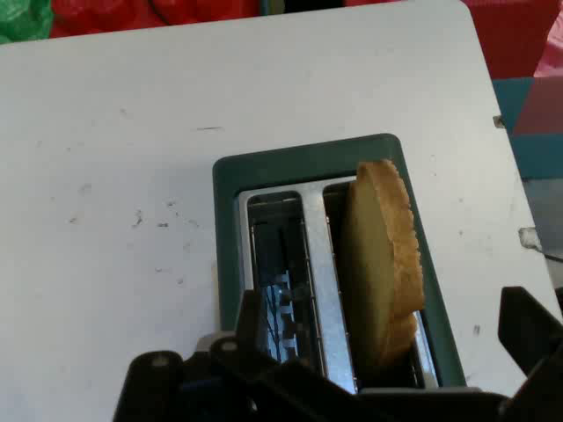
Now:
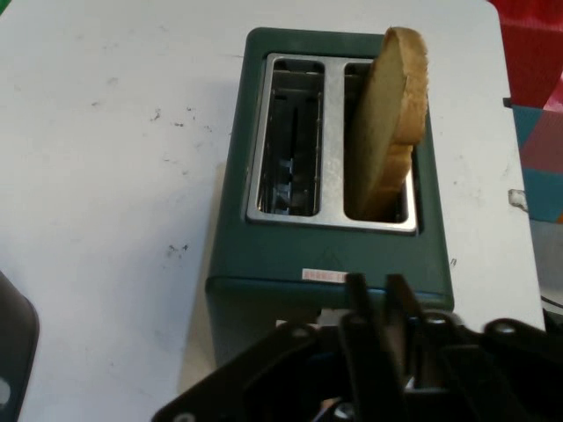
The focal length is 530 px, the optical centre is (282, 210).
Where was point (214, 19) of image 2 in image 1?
[174, 89]
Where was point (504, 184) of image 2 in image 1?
[512, 223]
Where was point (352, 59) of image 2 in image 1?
[328, 180]
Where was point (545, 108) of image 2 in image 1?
[536, 75]
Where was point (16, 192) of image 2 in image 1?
[14, 342]
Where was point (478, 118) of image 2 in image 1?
[470, 148]
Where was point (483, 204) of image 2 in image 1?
[494, 252]
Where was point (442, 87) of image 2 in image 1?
[427, 118]
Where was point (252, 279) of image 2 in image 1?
out of view
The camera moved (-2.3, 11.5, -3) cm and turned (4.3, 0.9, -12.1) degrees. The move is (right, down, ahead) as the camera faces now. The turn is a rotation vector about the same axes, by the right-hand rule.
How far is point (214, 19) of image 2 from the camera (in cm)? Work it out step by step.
Match in image 1: (174, 89)
Lens distortion: small
Corrected for the turn = (174, 89) rotated by (-4.3, -0.9, 12.1) degrees = (190, 109)
Parallax in y = 109 - 19 = 90 px
Pixels from centre = 109 - 210 = -101 px
Depth = (focal length * move down - pixels from centre * move ahead) / parallax = (530 * 11.5 - (-101) * (-3)) / 90 = (6095 - 303) / 90 = 5792 / 90 = 64.4 cm
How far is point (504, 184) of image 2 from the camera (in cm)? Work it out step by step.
Match in image 1: (512, 223)
Lens distortion: small
Corrected for the turn = (512, 223) rotated by (-4.3, -0.9, 12.1) degrees = (492, 310)
Parallax in y = 310 - 184 = 126 px
Pixels from centre = 310 - 210 = 100 px
Depth = (focal length * move down - pixels from centre * move ahead) / parallax = (530 * 11.5 - 100 * (-3)) / 126 = (6095 - (-300)) / 126 = 6395 / 126 = 50.8 cm
